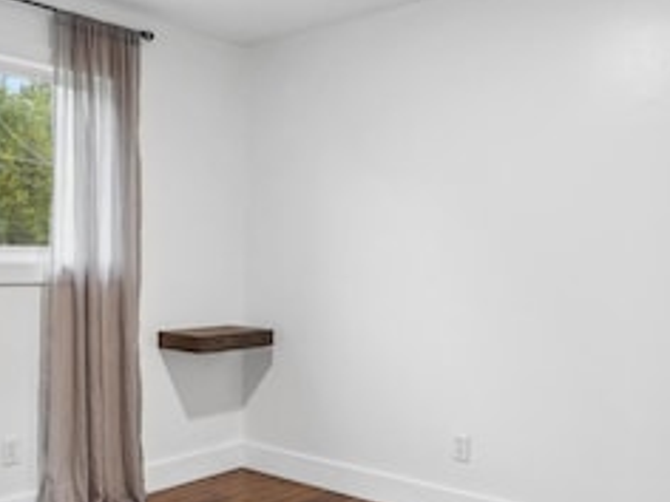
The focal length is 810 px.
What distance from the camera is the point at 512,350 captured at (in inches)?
149

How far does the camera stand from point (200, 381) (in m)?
4.60

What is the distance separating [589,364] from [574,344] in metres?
0.10

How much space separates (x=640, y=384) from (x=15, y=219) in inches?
112

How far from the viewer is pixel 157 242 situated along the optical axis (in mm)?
4367

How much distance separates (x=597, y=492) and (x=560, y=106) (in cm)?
166

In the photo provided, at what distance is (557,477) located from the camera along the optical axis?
3624 millimetres

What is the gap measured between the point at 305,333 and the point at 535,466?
4.86 ft

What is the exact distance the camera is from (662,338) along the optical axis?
3.34 m

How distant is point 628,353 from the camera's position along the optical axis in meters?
3.43

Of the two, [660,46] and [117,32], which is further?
[117,32]

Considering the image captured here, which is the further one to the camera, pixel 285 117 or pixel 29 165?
pixel 285 117

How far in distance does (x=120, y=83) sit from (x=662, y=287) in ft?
8.83

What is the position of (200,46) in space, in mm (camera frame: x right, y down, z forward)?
(-788, -1178, 4609)

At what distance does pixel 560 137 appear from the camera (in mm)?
3615

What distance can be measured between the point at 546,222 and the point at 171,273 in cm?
202

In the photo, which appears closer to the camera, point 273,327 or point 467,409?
point 467,409

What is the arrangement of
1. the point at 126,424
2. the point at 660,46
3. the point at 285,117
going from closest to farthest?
1. the point at 660,46
2. the point at 126,424
3. the point at 285,117

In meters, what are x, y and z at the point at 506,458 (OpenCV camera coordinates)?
(0.77, 0.95, 3.78)

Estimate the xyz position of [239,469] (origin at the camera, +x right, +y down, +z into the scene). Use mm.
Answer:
(-578, 1293, 4787)

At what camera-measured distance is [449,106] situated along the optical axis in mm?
3983

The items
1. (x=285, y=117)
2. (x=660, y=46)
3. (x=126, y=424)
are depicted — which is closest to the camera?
(x=660, y=46)

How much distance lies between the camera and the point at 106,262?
13.0 ft
